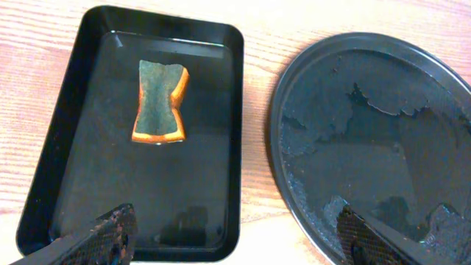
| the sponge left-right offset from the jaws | Left: 8.5 cm. |
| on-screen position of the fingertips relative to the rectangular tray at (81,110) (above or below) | Below. |
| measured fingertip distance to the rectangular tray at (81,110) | 25.8 cm. |
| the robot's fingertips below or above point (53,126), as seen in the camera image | Below. |
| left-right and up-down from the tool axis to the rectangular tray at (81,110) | Left: 17.9 cm; down: 2.4 cm. |
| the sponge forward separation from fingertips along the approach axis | 17.9 cm. |
